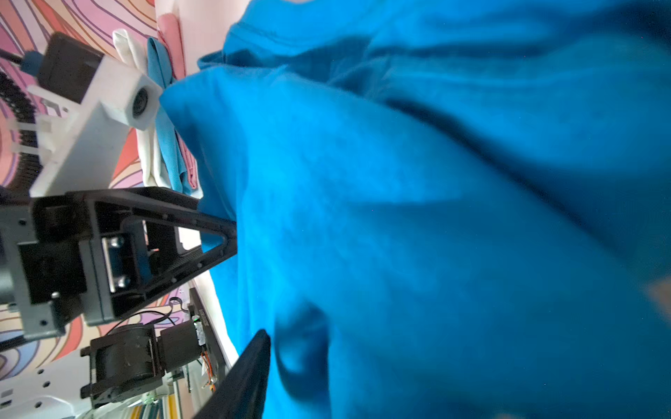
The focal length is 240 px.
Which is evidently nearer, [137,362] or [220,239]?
[220,239]

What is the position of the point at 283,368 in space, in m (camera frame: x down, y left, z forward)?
(0.061, 0.016, 0.095)

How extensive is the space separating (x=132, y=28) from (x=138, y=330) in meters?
0.552

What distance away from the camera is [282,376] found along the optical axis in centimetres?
9.6

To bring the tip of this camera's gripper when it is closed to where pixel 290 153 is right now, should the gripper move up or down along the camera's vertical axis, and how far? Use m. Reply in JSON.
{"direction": "up", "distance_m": 0.067}

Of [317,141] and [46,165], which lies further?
[46,165]

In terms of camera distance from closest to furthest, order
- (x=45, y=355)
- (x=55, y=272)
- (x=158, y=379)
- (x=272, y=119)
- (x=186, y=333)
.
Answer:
(x=272, y=119)
(x=55, y=272)
(x=158, y=379)
(x=186, y=333)
(x=45, y=355)

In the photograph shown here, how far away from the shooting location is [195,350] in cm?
38.6

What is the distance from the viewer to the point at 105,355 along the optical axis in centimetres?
32.1

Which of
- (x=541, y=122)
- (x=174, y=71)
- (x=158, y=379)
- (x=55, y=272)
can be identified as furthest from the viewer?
(x=158, y=379)

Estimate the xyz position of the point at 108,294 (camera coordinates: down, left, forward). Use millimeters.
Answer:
(42, 113, 125)

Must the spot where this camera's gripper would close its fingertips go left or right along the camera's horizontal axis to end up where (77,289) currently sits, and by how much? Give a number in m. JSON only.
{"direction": "left", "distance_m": 0.129}

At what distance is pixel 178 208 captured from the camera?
0.141m

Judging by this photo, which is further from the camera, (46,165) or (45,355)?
(45,355)

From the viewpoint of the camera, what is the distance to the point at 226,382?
0.067 m

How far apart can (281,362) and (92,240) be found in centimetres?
11.4

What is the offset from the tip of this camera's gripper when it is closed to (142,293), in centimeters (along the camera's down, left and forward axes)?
(-0.6, 10.1, 3.9)

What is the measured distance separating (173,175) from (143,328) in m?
0.231

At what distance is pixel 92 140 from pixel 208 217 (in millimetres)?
81

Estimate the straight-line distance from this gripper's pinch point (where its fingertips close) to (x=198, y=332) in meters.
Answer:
0.393

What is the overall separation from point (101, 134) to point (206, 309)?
34.1 cm

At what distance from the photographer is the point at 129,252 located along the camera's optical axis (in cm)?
13.4

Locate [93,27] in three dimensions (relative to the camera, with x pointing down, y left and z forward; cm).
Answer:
(-33.0, 44.1, 45.2)

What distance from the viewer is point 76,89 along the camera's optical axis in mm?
131

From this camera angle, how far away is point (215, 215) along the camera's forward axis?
0.490ft

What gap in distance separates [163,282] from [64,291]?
0.042 m

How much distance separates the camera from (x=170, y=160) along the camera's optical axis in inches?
12.68
